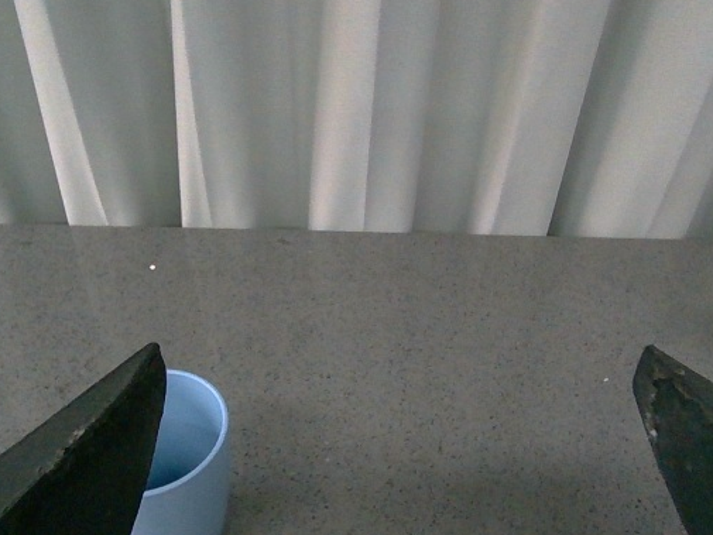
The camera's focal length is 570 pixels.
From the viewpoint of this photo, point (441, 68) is 56.7 centimeters away.
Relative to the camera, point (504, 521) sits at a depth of 36.9 centimeters.
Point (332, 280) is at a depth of 58.1 centimeters.
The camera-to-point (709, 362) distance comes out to 50.5 centimeters.
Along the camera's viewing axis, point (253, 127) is 59.3 centimeters out.
